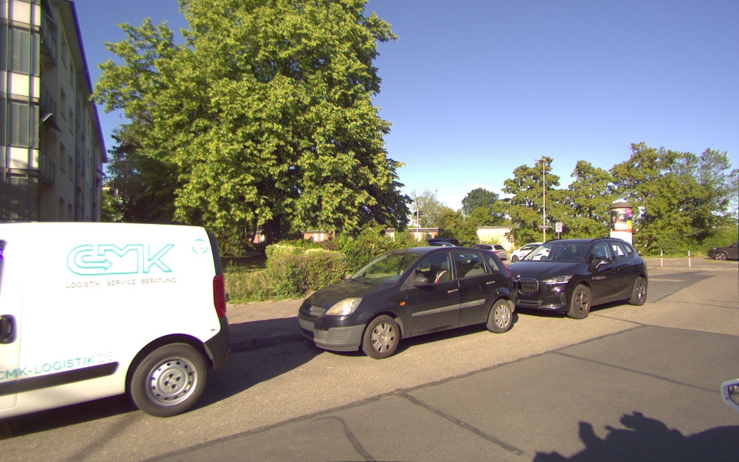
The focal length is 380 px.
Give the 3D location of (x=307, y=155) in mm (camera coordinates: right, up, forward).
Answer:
(-2447, 2830, 14239)

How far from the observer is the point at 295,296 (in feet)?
29.1

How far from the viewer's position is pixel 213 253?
3.74 m

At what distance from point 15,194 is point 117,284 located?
15688mm

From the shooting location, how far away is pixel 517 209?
36484mm

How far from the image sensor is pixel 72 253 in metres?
3.09

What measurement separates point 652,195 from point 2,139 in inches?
1668

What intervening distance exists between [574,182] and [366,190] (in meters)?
28.1

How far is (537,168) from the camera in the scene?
36.0 metres

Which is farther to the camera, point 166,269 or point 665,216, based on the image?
point 665,216

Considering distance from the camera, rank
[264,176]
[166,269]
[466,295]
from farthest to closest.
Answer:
[264,176] → [466,295] → [166,269]

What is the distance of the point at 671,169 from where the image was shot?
1438 inches

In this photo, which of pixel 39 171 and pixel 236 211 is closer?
pixel 236 211

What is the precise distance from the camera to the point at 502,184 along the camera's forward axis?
125 ft

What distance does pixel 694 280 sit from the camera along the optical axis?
39.6 feet

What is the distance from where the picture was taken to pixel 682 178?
3481cm

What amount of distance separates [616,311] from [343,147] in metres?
12.0

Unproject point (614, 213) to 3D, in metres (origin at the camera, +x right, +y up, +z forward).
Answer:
(17.89, 1.46, 27.97)

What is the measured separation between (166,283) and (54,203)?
765 inches

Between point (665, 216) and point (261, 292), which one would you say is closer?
point (261, 292)

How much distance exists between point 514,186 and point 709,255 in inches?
627

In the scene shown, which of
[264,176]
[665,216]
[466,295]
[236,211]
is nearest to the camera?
[466,295]

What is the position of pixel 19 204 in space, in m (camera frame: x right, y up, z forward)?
(-13.20, 1.04, 14.16)
